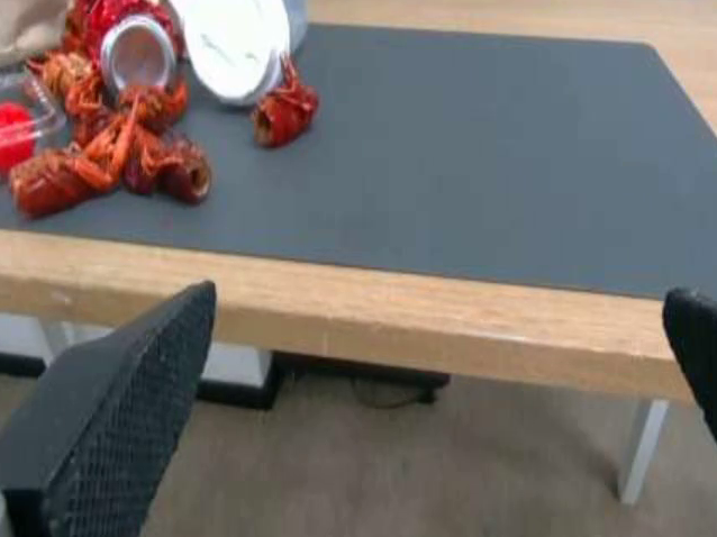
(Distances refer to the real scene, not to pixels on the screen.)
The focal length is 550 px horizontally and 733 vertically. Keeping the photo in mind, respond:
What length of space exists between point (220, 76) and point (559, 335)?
12.59 inches

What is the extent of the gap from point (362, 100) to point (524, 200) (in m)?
0.189

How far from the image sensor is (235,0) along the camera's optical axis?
438 millimetres

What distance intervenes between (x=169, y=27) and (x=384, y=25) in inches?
10.66

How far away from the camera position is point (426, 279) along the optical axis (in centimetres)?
29.8

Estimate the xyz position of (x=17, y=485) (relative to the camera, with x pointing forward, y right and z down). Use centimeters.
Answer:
(6.8, -4.2, 2.0)

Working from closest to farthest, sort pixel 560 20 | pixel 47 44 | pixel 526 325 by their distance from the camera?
pixel 526 325
pixel 47 44
pixel 560 20

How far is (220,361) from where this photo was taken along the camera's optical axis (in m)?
1.237

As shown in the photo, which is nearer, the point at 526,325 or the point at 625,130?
the point at 526,325

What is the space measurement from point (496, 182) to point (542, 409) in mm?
980

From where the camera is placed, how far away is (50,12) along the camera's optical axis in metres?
0.518

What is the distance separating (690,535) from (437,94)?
0.931 m

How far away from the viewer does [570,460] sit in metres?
1.148

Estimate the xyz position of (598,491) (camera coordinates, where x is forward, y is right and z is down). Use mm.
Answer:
(1093, 497, 348)

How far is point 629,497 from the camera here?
1.059m

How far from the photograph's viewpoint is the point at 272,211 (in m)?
0.354

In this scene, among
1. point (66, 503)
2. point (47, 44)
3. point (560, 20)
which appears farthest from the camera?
point (560, 20)

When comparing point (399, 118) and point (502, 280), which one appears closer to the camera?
point (502, 280)

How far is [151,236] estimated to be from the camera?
338 mm

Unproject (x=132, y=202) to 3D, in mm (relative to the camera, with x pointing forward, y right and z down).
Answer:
(366, -148, -32)

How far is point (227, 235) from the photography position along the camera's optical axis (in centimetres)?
33.7

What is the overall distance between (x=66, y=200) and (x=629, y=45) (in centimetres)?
56.1

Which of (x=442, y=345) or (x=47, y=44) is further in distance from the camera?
(x=47, y=44)
